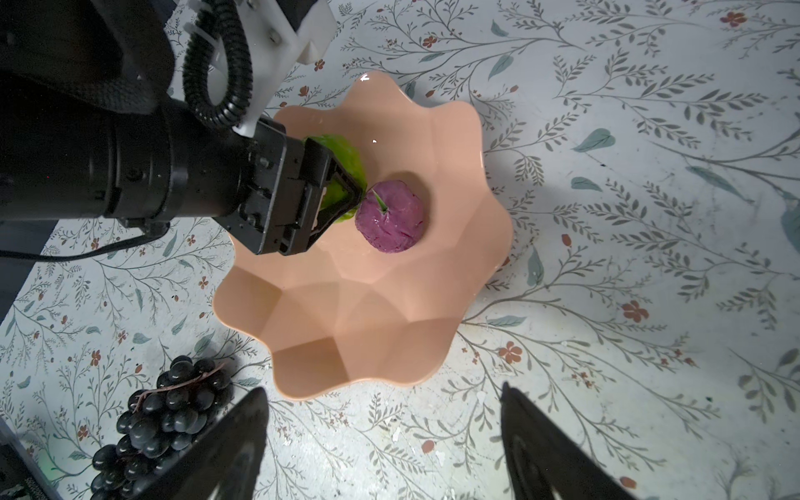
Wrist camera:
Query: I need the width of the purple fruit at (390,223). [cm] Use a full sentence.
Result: Measured across, the purple fruit at (390,223) comes to 5.2 centimeters.
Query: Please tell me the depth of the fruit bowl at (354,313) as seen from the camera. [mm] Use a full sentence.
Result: From the lens, the fruit bowl at (354,313) is about 249 millimeters away.
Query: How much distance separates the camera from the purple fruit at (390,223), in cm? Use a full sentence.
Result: In this image, the depth of the purple fruit at (390,223) is roughly 22.5 centimeters.
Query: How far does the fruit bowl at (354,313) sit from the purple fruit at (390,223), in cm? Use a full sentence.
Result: distance from the purple fruit at (390,223) to the fruit bowl at (354,313) is roughly 8.3 centimeters
